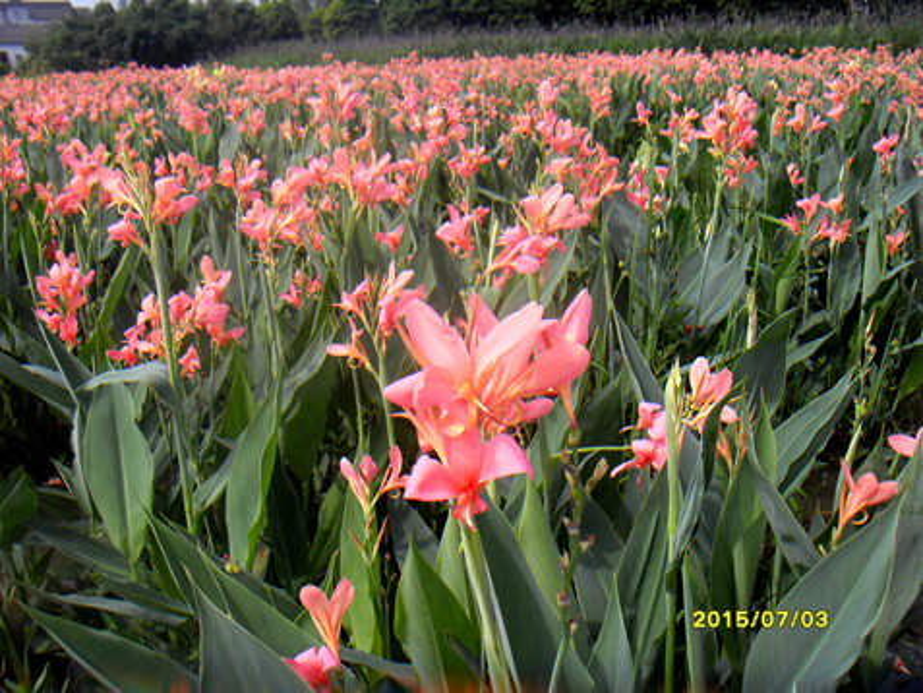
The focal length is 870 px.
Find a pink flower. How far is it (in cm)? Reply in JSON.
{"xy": [467, 473], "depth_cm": 60.6}
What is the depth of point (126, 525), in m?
1.139
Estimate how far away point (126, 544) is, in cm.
115.1
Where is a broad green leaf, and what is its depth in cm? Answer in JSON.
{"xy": [738, 558], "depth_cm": 90.1}
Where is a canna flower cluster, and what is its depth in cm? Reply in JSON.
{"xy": [482, 391], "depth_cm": 61.1}
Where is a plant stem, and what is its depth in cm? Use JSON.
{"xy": [175, 382], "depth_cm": 104.4}
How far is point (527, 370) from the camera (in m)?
0.614
